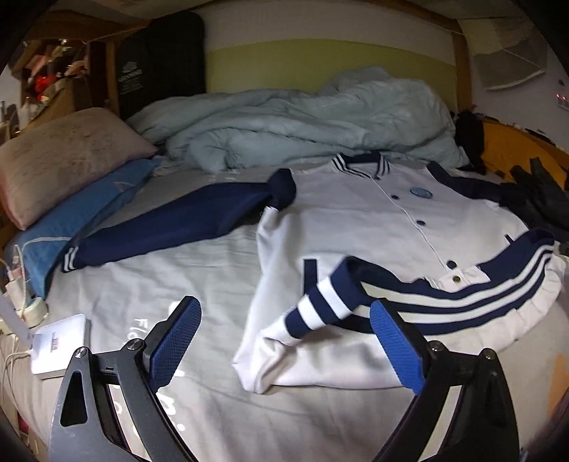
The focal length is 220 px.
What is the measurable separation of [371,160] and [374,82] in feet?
1.102

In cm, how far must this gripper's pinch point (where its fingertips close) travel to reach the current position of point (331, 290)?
3.2

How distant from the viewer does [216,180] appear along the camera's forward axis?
1.940 feet

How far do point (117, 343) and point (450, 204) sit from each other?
2.025 ft

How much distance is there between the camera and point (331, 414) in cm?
12.5

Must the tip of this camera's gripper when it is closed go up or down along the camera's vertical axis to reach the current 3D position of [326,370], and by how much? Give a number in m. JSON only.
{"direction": "down", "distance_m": 0.067}

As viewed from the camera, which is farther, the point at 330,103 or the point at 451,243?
the point at 330,103

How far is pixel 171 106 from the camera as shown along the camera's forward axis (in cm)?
63.4

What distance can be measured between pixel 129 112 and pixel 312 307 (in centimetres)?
121.3

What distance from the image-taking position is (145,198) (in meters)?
0.564

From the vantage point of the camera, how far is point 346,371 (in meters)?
0.142

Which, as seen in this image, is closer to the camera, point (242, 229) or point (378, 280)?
point (378, 280)

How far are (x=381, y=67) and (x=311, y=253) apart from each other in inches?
39.19

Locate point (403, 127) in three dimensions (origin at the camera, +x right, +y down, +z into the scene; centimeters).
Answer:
(39.5, -36.2, 57.8)

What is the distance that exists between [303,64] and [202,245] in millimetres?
948

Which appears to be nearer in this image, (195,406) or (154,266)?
(195,406)

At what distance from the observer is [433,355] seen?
5.8cm

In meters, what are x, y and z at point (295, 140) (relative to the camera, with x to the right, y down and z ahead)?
(0.036, -0.291, 0.610)

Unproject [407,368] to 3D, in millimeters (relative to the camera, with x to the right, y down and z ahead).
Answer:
(48, 51, 63)

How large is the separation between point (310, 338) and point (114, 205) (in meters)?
0.656

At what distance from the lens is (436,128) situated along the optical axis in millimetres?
567

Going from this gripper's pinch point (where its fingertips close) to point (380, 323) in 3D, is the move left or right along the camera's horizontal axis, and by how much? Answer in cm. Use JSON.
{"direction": "right", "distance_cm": 4.8}

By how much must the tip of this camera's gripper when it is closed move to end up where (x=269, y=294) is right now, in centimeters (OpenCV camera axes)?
(-1.4, 2.4, 8.7)

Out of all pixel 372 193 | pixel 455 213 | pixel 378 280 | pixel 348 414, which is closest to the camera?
pixel 348 414

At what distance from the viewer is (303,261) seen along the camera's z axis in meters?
0.274

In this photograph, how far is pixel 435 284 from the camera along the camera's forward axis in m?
0.205

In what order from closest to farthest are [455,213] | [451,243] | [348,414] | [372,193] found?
[348,414], [451,243], [455,213], [372,193]
